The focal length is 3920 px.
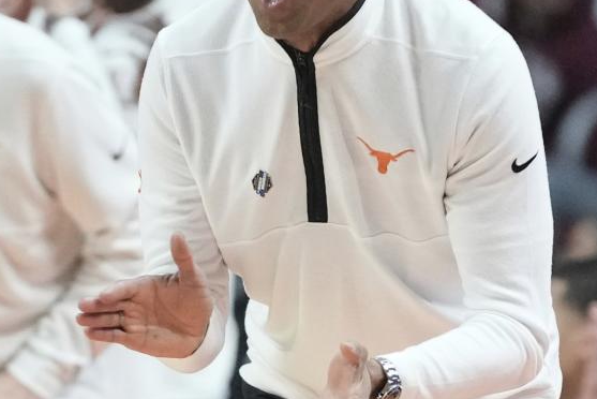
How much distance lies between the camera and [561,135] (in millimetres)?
16442

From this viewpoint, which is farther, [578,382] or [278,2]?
[578,382]

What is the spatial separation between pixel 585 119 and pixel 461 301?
8954 mm

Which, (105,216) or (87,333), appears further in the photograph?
(105,216)

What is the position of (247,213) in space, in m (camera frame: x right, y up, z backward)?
(-0.10, -0.03, -7.46)

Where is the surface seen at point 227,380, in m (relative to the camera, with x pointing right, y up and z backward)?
(-0.22, -0.56, -12.13)

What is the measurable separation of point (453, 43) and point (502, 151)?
9.3 inches

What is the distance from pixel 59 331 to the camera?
9.38m

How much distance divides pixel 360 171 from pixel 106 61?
182 inches

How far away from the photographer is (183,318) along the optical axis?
7.26 meters

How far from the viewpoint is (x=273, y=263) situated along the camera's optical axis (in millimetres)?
7530

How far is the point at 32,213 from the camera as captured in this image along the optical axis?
9.37 meters

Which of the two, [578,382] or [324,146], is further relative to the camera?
[578,382]

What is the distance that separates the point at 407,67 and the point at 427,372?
0.65 meters

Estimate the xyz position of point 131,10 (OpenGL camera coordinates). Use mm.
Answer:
(-517, 585, -12095)

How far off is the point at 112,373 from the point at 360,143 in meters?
4.28

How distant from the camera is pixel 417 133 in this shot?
714 cm

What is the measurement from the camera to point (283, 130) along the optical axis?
7.35 metres

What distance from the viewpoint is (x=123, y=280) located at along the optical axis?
7.22m

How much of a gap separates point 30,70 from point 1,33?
209 mm

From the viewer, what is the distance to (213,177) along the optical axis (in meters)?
7.48
